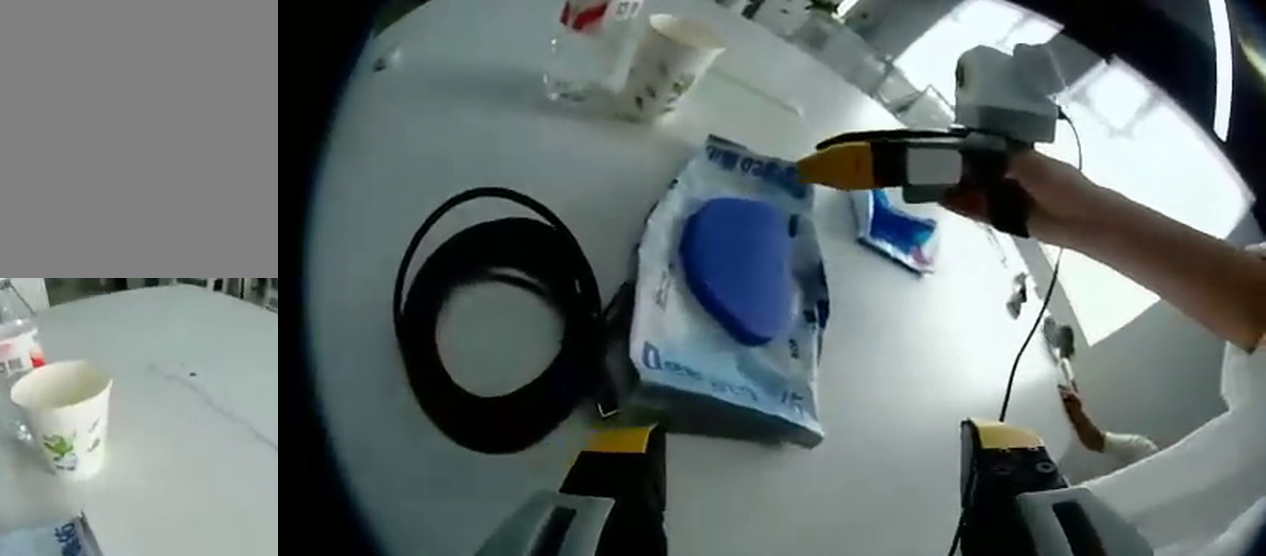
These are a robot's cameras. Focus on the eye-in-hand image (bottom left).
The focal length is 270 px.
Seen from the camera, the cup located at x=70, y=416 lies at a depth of 175mm.
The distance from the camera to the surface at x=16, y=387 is 190mm.
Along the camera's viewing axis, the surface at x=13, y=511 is 191mm out.
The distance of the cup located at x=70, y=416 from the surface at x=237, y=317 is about 607mm.
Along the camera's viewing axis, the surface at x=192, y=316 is 604mm out.
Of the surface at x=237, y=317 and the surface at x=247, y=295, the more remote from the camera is the surface at x=247, y=295.
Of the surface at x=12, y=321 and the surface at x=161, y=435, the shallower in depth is the surface at x=12, y=321.
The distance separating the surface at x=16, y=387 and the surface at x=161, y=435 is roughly 144mm.
